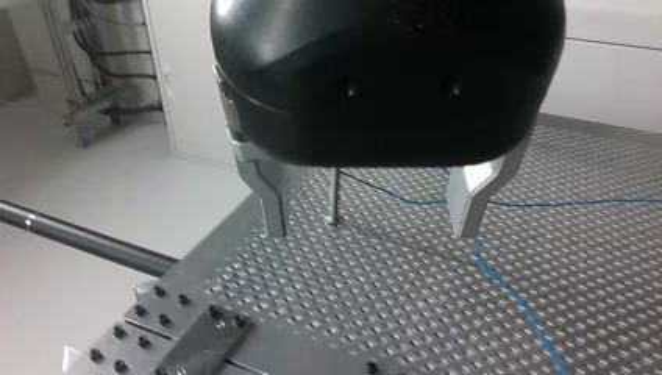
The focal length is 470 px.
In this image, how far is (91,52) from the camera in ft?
6.642

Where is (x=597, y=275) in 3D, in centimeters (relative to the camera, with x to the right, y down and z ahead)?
(30.1, 8.5, 55.0)

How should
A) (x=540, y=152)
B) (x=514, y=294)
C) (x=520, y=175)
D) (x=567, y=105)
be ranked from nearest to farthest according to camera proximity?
(x=514, y=294), (x=520, y=175), (x=540, y=152), (x=567, y=105)

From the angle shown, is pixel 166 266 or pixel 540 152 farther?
pixel 540 152

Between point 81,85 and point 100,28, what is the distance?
25.5 centimetres

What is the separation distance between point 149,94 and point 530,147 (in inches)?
73.03

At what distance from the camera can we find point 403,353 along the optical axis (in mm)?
455

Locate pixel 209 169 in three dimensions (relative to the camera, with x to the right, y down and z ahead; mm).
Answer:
(-522, -135, 1959)

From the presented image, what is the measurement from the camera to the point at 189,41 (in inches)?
66.76

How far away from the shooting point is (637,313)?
505mm

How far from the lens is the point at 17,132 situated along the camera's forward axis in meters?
2.194

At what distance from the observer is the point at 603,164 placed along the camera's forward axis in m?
0.759

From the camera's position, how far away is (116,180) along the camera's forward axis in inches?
74.19

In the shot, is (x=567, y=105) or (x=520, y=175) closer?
(x=520, y=175)

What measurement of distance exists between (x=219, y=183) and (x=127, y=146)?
541mm

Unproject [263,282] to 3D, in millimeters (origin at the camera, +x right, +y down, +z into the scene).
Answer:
(-82, 89, 527)

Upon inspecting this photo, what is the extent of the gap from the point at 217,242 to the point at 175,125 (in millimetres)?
1518

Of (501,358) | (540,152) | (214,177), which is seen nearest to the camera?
(501,358)

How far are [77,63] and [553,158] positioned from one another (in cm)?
199.1

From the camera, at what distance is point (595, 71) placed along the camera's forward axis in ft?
4.016

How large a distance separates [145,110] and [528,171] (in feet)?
6.220

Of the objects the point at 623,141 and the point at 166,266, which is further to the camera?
the point at 623,141

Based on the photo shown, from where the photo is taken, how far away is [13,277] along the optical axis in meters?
1.501
